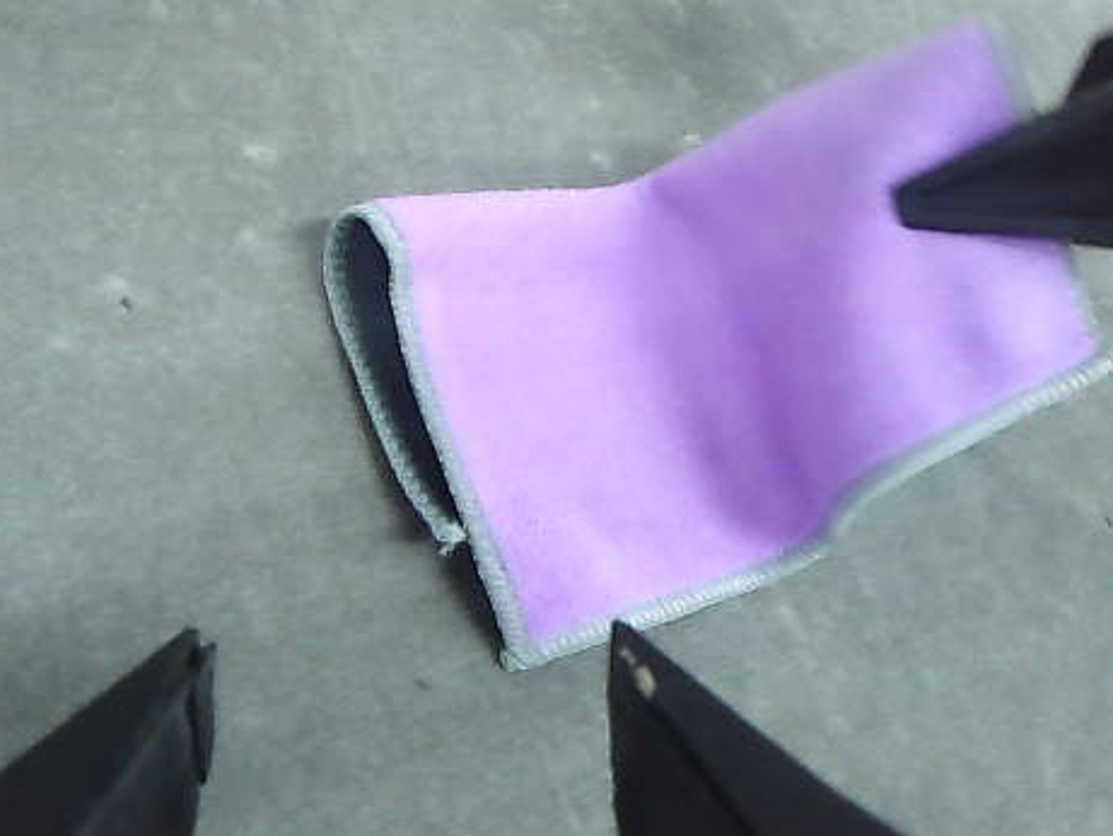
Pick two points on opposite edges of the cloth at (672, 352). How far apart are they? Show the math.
Actual span ≈ 15.4 cm
Endpoints: (391, 458), (981, 237)
Apparent span = sqrt((981 - 391)^2 + (458 - 237)^2) = 630 px
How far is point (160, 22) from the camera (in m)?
0.338
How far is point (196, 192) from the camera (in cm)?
31.3
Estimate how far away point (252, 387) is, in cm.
28.9
